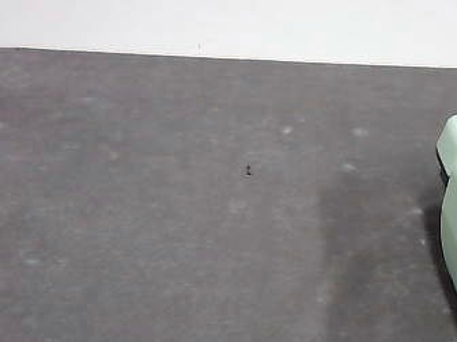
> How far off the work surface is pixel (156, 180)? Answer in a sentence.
It's 0 mm up.
